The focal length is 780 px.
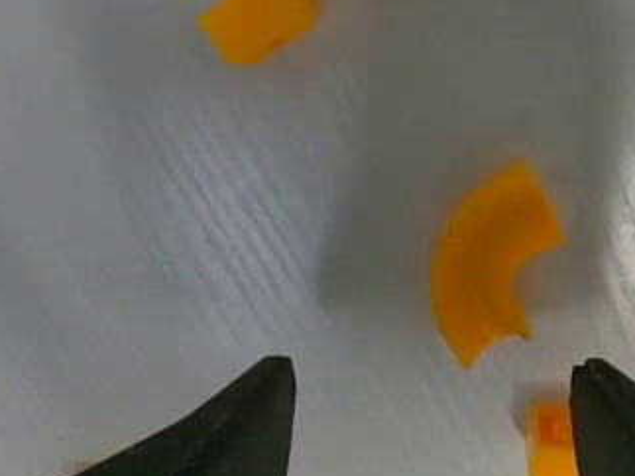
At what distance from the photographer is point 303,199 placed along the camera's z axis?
158 millimetres

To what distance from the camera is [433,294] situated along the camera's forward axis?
15.8cm

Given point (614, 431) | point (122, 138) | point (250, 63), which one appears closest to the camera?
point (614, 431)

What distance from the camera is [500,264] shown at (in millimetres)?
153

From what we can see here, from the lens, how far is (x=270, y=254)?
0.164 m

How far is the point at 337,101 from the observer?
149mm

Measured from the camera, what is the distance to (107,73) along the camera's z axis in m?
0.155

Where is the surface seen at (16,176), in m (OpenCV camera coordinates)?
(-0.059, -0.012, 0.166)

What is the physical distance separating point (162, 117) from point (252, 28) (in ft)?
0.102

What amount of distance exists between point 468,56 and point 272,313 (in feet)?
0.223

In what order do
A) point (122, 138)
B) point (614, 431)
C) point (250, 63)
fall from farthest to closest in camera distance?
point (122, 138) > point (250, 63) > point (614, 431)

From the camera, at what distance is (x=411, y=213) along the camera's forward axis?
0.508ft

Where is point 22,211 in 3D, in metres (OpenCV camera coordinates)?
(-0.059, -0.005, 0.169)

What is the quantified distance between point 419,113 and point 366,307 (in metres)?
0.043

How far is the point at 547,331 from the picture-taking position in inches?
6.28

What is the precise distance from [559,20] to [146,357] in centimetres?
11.3

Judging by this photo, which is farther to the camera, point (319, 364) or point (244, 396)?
point (319, 364)

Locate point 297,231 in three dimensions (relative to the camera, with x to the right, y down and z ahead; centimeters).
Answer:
(-0.4, -0.1, 16.0)

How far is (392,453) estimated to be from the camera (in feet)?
0.584

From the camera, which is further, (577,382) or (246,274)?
(246,274)

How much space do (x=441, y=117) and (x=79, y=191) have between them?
0.074m

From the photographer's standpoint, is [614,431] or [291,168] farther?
[291,168]

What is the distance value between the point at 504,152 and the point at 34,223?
9.7cm
